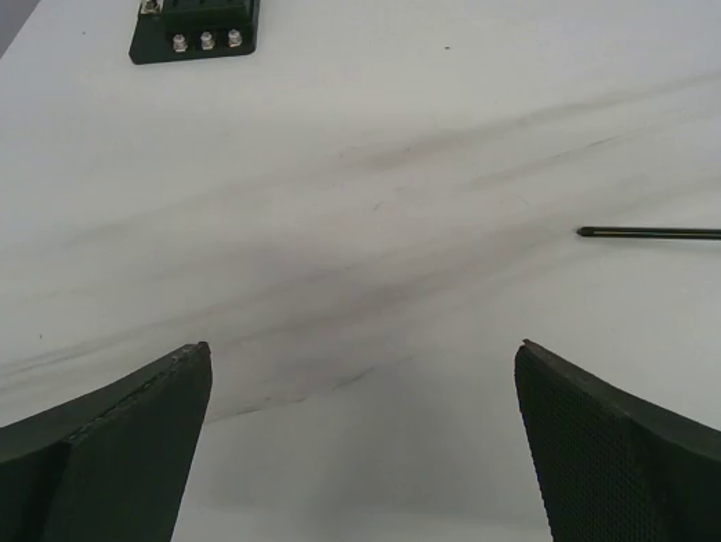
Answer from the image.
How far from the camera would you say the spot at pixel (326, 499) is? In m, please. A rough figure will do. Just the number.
0.18
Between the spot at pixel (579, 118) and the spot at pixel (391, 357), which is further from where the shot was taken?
spot at pixel (579, 118)
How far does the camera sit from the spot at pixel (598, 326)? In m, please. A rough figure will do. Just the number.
0.21
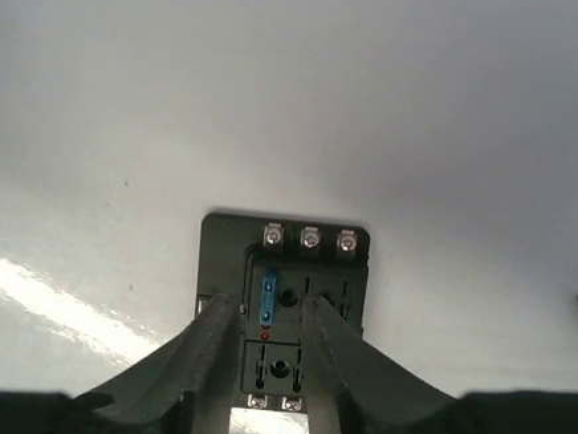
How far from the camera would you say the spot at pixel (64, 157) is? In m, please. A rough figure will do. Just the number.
0.22
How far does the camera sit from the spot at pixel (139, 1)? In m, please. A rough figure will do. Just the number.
0.21
